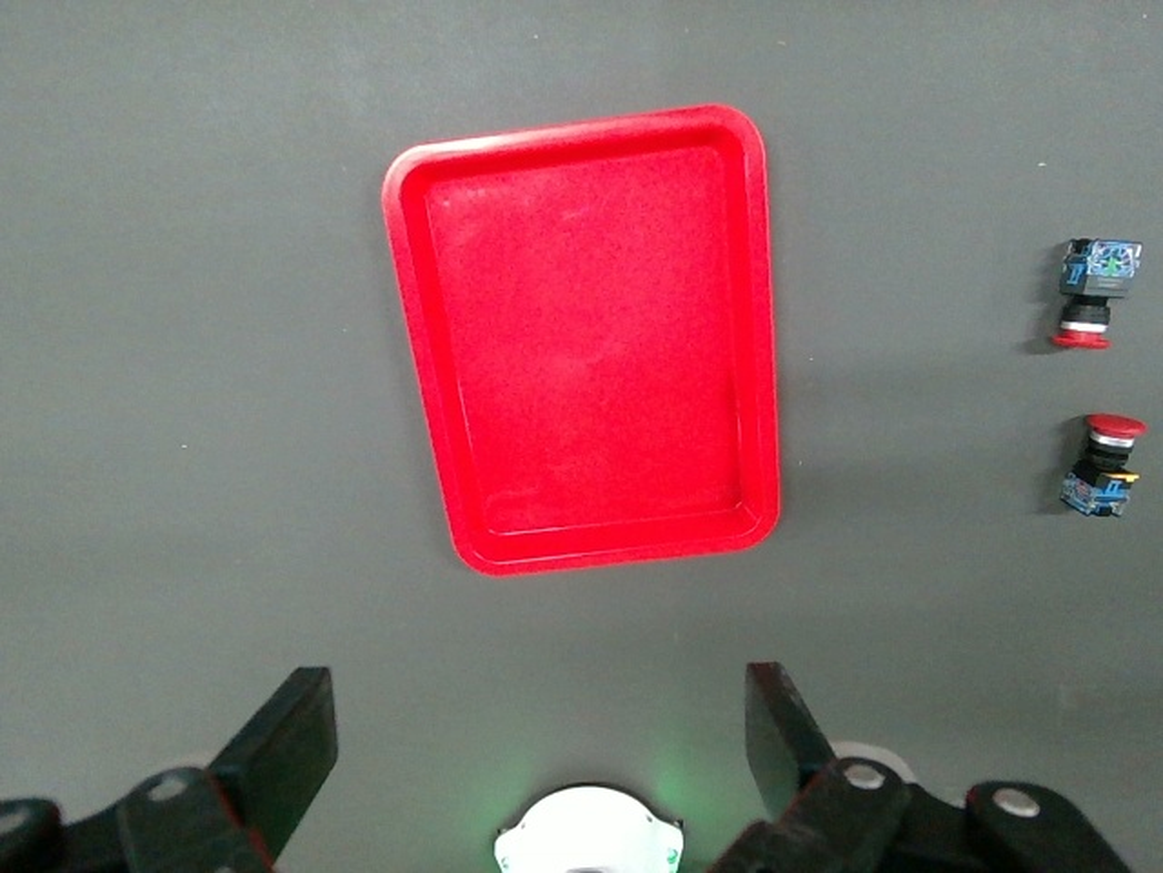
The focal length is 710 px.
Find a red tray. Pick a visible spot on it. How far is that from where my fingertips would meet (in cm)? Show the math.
Where the fingertips would meet: at (543, 710), depth ~ 16.4 cm
Red tray: at (591, 348), depth ~ 54.2 cm
Forward = object depth - fingertip depth = 54.2 - 16.4 = 37.8 cm
Right of the fingertips ~ 1.4 cm
Down from the fingertips ~ -13.6 cm
Distance = sqrt(forward**2 + right**2 + down**2) = sqrt(37.8**2 + 1.4**2 + (-13.6)**2) = 40.2 cm
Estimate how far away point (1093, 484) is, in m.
0.553
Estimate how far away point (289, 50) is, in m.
0.476
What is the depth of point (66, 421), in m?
0.562
